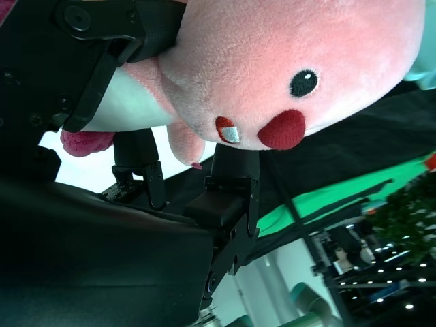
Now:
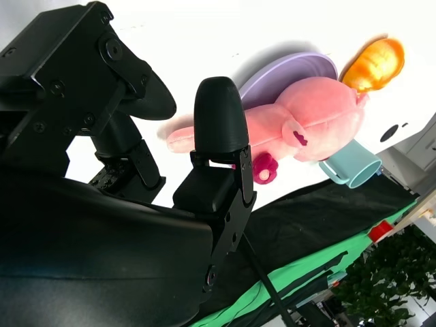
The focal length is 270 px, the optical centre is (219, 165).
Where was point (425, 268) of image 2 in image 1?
out of view
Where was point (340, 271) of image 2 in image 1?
[378, 199]
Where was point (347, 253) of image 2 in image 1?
[392, 181]
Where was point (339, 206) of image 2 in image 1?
[392, 126]
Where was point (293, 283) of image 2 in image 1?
[323, 209]
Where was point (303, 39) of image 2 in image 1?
out of view
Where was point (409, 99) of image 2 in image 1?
out of view
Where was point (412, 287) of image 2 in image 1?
out of view
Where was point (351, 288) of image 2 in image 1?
[385, 215]
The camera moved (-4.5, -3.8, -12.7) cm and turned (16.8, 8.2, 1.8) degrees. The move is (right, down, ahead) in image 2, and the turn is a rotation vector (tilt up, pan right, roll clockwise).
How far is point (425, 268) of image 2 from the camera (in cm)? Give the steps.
Same point in image 1: out of view, so can't triangulate
Depth ~ 303.0 cm
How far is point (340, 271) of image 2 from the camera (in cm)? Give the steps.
Same point in image 1: (378, 199)
Lens distortion: small
With the camera's turn undone = (378, 199) rotated by (-16.8, -8.2, -1.8) degrees = (342, 275)
Parallax in y = 275 - 271 = 4 px, too small to triangulate
Depth ~ 135.5 cm
